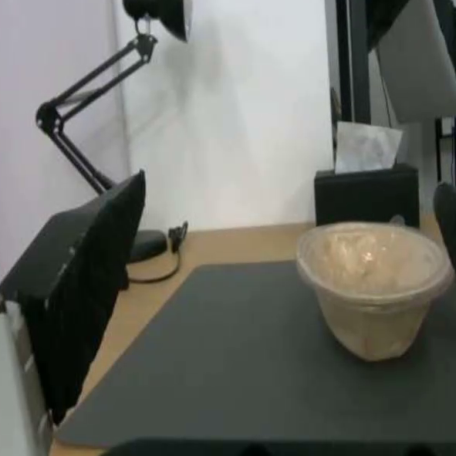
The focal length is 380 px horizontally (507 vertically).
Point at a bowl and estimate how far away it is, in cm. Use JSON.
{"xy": [376, 276], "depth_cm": 44.6}
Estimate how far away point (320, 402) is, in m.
0.308
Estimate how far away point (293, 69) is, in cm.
89.6
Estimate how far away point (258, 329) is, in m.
0.429
